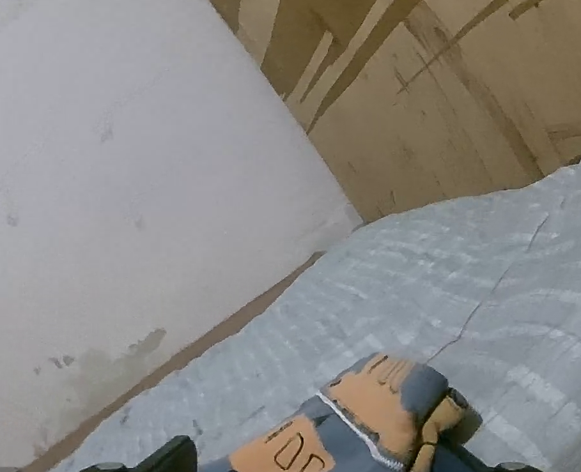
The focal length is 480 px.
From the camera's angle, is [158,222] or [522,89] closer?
[522,89]

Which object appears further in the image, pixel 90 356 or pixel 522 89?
pixel 90 356

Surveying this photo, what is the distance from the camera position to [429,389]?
156 millimetres

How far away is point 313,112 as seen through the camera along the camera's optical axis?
1.328m

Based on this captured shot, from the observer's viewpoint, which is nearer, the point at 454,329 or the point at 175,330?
the point at 454,329

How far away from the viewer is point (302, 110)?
1.403 meters

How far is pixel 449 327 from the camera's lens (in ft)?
0.909

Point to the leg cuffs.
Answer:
(369, 420)

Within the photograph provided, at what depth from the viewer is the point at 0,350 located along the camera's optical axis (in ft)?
4.590

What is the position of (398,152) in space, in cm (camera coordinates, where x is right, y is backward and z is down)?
(23.1, -100.9, -18.7)

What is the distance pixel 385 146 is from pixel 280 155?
1.786ft

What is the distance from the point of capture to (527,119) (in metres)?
0.575

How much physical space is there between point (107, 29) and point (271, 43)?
68.1 cm

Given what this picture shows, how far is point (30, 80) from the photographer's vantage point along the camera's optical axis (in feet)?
4.849

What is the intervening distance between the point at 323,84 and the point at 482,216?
814 mm

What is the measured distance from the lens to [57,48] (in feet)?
4.928

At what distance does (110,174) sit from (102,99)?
27.3 cm

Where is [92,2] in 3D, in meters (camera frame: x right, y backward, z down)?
(-0.739, -1.544, -0.922)
